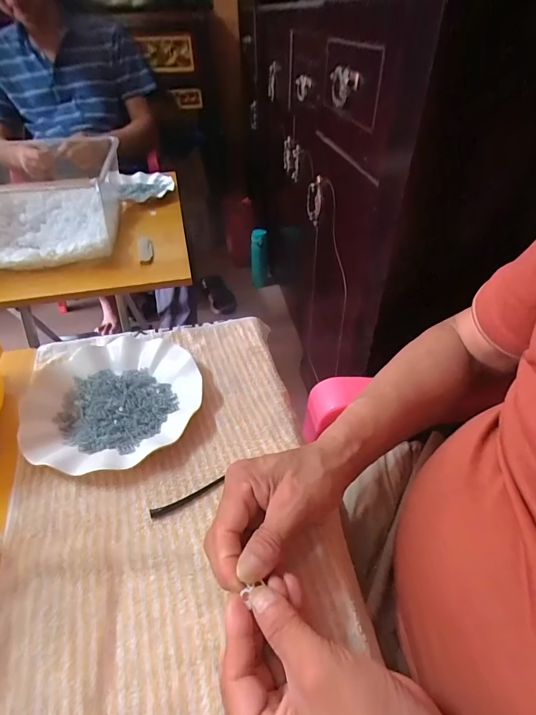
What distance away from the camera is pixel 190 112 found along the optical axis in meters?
1.55

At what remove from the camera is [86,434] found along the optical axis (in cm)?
38.5

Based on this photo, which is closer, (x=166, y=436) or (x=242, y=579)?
(x=242, y=579)

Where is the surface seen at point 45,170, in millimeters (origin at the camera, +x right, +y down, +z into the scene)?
(-612, -515, 1044)

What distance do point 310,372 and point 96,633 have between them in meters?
0.84

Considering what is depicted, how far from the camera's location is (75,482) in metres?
0.35

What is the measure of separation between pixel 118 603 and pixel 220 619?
79 mm

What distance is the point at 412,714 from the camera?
0.18 m

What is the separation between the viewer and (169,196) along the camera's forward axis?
3.099 feet

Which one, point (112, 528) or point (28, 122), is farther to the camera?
point (28, 122)

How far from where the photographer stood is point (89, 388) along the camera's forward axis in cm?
42.5

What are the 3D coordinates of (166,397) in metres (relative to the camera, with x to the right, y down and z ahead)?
(-0.112, 0.045, 0.420)

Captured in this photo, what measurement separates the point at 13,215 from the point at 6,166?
0.48 metres

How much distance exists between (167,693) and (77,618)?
0.09 metres

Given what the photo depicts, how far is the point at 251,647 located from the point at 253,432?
20.0cm

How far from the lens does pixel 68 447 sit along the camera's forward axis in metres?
0.37

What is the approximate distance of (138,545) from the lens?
311 millimetres

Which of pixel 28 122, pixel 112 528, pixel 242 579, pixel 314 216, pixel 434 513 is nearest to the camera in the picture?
pixel 242 579

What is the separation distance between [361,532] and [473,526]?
0.14m

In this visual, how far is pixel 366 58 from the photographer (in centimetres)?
47.4

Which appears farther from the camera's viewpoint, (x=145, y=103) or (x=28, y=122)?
(x=145, y=103)

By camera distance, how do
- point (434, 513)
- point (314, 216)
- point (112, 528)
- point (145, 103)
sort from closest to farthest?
point (434, 513) → point (112, 528) → point (314, 216) → point (145, 103)

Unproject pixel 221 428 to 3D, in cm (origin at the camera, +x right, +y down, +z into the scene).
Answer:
(-4.9, 7.5, 39.9)
